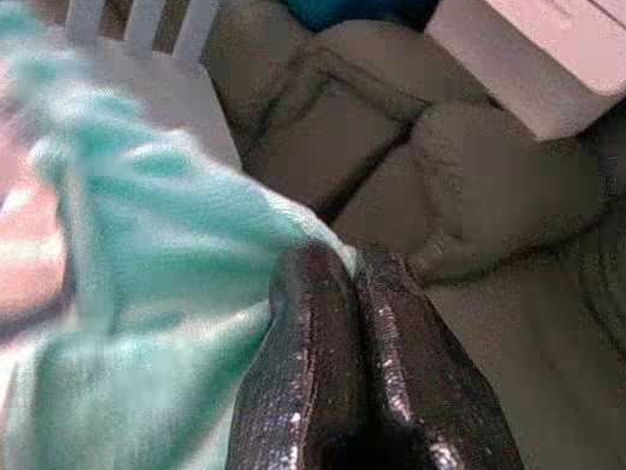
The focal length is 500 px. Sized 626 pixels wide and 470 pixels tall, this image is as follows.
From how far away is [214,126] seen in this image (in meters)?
0.89

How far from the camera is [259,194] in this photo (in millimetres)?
115

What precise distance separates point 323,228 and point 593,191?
3.402ft

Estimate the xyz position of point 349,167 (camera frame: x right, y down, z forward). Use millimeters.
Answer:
(64, -119, 866)

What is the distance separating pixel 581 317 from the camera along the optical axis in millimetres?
922

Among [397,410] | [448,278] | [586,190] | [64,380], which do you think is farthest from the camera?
[586,190]

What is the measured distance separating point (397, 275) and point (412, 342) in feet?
0.07

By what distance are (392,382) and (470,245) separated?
0.64 m

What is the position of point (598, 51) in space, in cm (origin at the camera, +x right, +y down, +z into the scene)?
(41.0, -26.4, 70.0)

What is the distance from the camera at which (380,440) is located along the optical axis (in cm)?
6.1

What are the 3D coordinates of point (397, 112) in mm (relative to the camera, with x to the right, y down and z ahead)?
(135, -196, 781)

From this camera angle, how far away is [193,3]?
85.3cm

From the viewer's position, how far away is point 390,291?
78 mm

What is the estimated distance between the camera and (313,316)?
0.234ft

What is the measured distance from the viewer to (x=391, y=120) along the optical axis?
79.6 cm

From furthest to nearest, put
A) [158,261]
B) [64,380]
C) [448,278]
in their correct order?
[448,278]
[158,261]
[64,380]

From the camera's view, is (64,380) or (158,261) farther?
(158,261)

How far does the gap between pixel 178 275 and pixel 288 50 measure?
2.746ft

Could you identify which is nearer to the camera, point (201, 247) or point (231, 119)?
point (201, 247)

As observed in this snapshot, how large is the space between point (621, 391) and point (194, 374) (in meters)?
0.98

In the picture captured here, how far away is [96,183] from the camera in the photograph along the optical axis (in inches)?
4.51

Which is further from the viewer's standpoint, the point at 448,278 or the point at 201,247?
the point at 448,278

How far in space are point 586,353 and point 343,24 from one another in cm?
71.1
